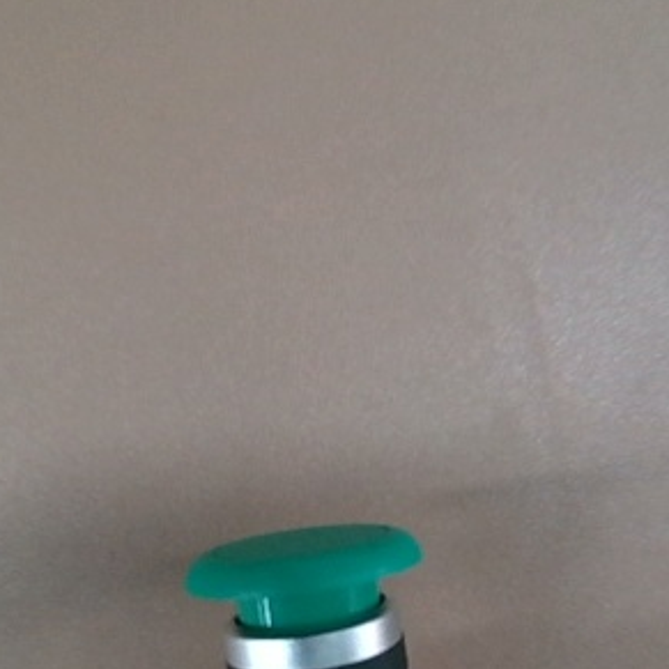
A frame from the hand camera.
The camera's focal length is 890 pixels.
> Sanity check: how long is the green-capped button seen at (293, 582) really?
About 34 mm.
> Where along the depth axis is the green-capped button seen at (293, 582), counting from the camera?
About 137 mm.
